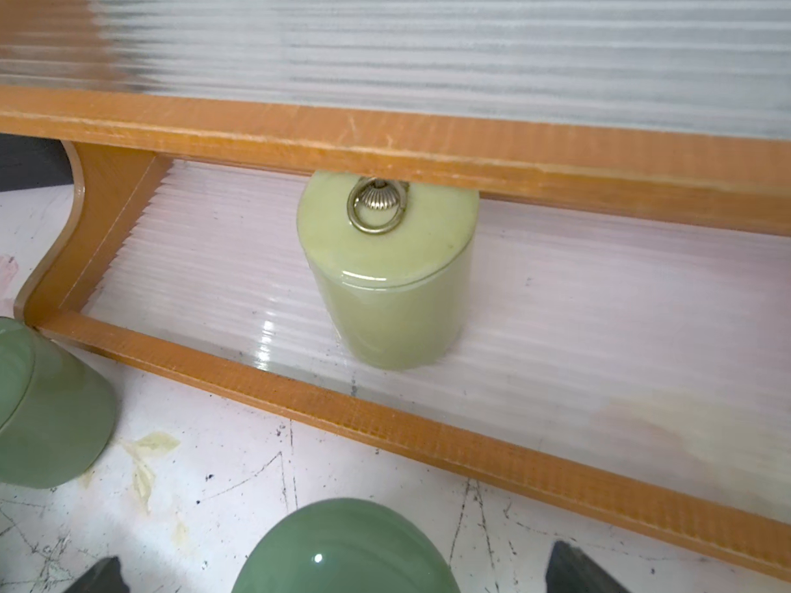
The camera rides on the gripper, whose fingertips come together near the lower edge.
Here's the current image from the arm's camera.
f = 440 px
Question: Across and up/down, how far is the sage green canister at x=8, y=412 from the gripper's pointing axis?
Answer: 15.9 centimetres to the left; 4.0 centimetres down

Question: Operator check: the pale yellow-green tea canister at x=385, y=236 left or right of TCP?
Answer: Right

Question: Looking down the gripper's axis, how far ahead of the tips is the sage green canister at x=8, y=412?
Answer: 10.9 centimetres

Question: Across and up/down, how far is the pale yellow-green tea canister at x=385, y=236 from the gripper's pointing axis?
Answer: 1.9 centimetres to the right; 4.1 centimetres up

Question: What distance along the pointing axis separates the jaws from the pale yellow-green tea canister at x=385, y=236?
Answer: 10.8 centimetres

